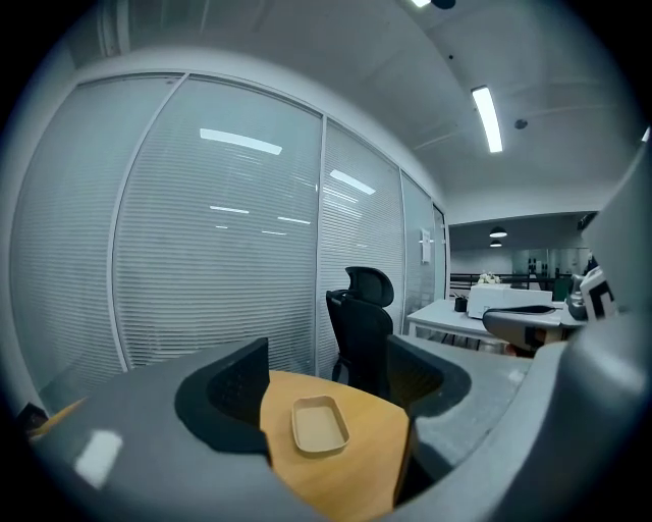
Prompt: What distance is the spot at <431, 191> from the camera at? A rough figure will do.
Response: about 2.1 metres

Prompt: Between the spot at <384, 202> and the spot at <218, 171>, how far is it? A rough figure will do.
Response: about 1.3 metres

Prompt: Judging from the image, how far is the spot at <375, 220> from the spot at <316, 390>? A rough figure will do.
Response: about 1.2 metres

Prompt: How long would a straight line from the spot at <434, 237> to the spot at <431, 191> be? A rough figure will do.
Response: about 0.8 metres

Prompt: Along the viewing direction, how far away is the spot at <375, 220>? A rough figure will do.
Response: about 1.2 metres

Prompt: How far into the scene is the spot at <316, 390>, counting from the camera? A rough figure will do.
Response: about 0.4 metres

